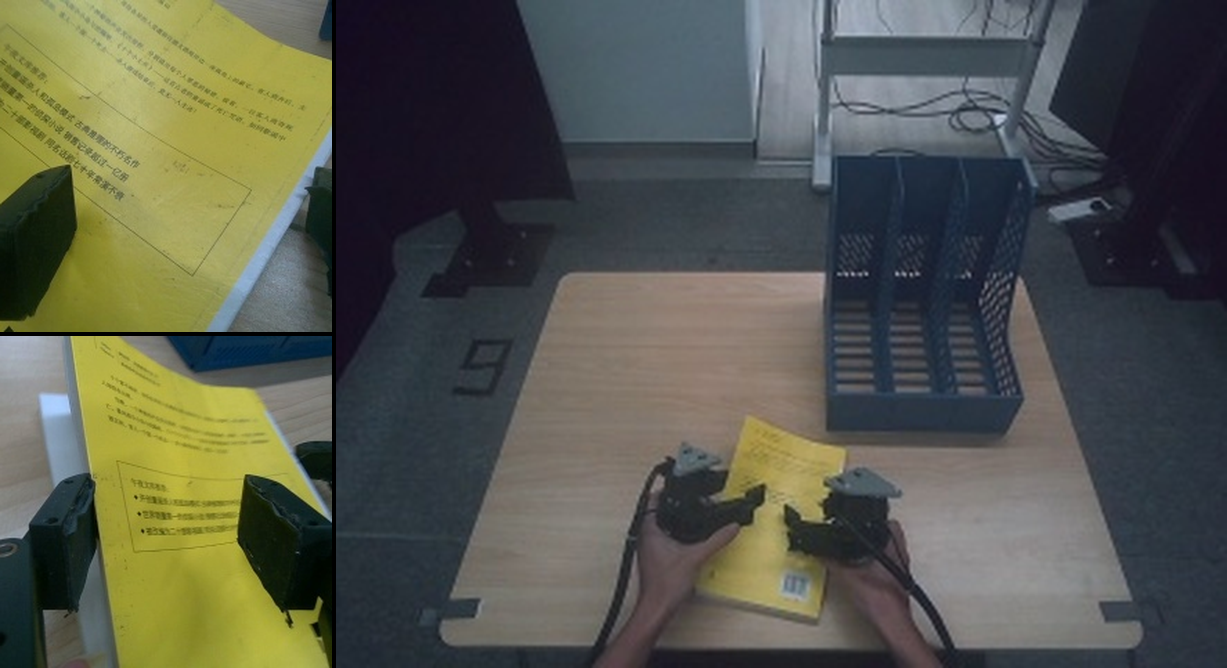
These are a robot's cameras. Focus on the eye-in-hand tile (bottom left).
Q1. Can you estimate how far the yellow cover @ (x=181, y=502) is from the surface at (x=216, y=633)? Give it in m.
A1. Estimated: 0.047 m.

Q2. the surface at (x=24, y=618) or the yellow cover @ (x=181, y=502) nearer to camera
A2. The surface at (x=24, y=618) is nearer.

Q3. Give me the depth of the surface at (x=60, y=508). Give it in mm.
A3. The depth is 77 mm.

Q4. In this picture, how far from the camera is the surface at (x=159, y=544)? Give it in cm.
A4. Looks like 9.8 cm.

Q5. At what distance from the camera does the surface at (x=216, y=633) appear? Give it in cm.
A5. Looks like 9.3 cm.

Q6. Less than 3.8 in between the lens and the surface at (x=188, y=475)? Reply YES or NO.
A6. NO

